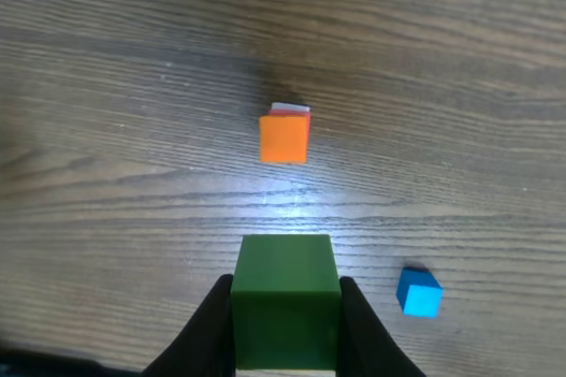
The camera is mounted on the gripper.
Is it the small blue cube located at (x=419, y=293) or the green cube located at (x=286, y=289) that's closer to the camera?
the green cube
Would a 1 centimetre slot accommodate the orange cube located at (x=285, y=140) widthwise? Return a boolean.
false
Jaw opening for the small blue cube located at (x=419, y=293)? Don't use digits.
three centimetres
